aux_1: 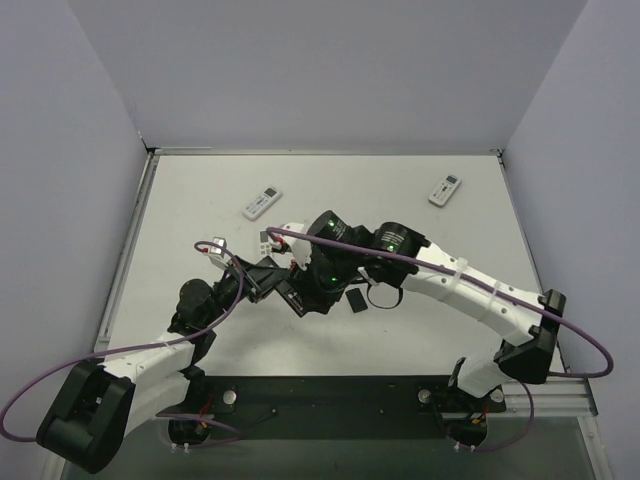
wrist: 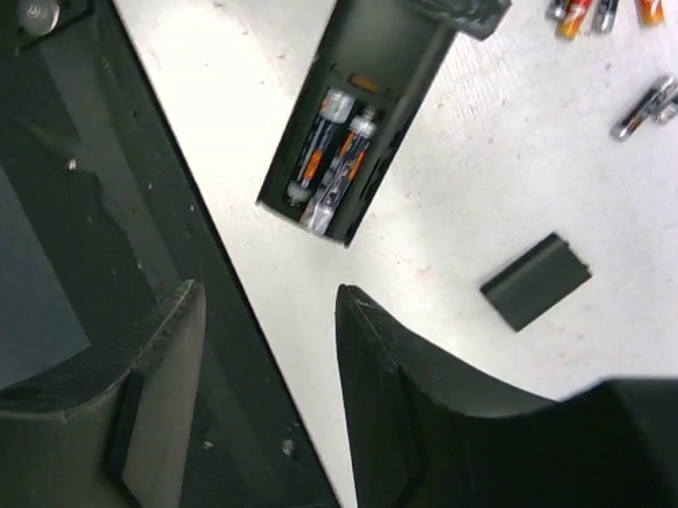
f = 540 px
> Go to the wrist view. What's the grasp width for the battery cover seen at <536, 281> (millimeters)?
about 38 millimetres
